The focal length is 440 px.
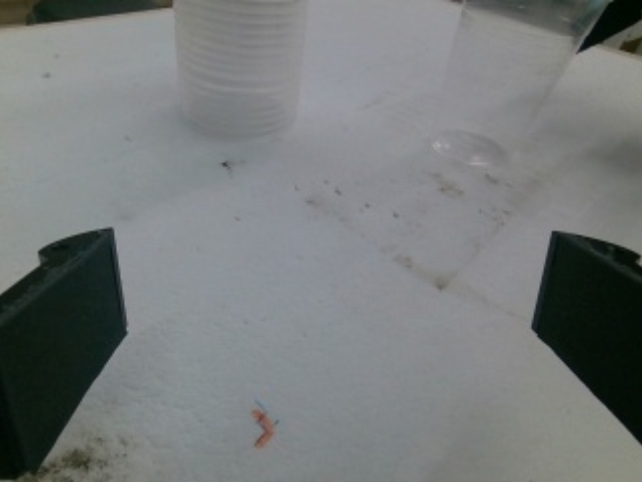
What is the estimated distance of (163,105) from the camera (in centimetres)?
26.2

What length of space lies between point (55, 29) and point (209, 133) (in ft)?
0.691

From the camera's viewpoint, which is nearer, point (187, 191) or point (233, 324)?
point (233, 324)

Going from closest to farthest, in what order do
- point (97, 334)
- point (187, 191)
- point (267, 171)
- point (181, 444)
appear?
point (97, 334), point (181, 444), point (187, 191), point (267, 171)

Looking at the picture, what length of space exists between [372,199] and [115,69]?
208 mm

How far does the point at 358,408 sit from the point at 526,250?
4.77 inches

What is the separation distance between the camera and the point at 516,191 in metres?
0.246

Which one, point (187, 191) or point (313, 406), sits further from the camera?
point (187, 191)

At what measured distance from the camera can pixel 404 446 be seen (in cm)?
12.6

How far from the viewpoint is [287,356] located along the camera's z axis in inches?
5.57

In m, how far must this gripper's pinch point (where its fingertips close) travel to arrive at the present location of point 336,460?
0.053

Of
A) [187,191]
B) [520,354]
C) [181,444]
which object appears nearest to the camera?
[181,444]

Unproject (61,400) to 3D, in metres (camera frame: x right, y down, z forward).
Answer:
(-0.043, 0.026, 0.068)

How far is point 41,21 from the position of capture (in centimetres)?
94.0

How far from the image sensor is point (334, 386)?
136mm

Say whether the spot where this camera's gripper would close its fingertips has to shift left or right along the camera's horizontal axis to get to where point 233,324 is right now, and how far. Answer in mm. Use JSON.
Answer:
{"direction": "left", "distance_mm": 31}

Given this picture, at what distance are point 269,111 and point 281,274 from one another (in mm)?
112

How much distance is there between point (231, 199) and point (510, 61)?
0.153 m

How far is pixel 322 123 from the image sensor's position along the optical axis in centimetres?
27.4

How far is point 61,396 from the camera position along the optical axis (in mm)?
68

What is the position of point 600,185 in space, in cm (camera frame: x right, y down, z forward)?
(16.4, -3.2, 26.7)

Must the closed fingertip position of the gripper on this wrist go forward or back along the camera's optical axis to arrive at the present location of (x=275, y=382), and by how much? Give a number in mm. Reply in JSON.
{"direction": "forward", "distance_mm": 20}

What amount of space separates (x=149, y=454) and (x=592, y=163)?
0.984 feet

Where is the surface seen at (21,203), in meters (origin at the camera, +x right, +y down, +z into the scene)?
(-0.127, -0.016, 0.174)

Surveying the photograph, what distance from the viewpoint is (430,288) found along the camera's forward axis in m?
0.177

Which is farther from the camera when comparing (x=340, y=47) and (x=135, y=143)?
(x=340, y=47)

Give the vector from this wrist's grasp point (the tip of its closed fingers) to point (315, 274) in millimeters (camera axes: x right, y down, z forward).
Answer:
(-3, 6, 58)
